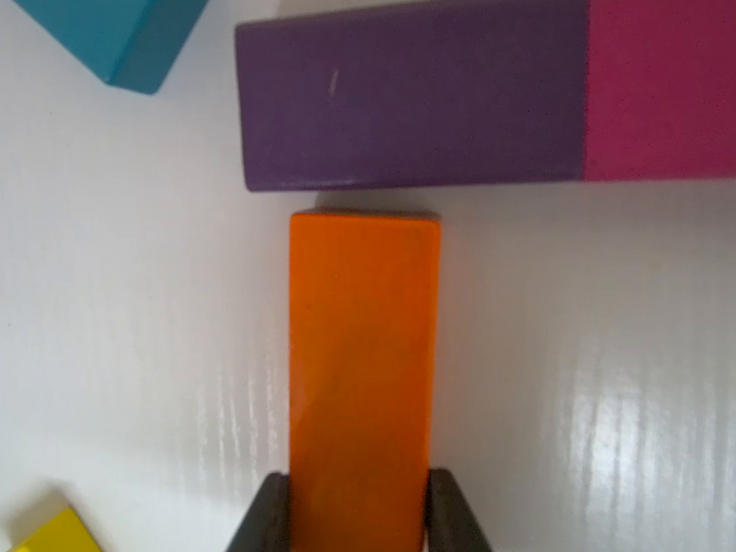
The lateral shift required before the jaws line up with the flat orange rectangular block at (362, 339) is 0.2 centimetres to the right.
The lateral shift required before the jaws line up with the purple rectangular block at (408, 87) is 1.0 centimetres to the right.
To line the gripper up with the purple rectangular block at (408, 87) in its own frame, it must move 7.7 centimetres up.
Viewed through the wrist-mounted camera, the flat orange rectangular block at (362, 339) is displaced vertically from the gripper's boresight by 3.8 centimetres up.
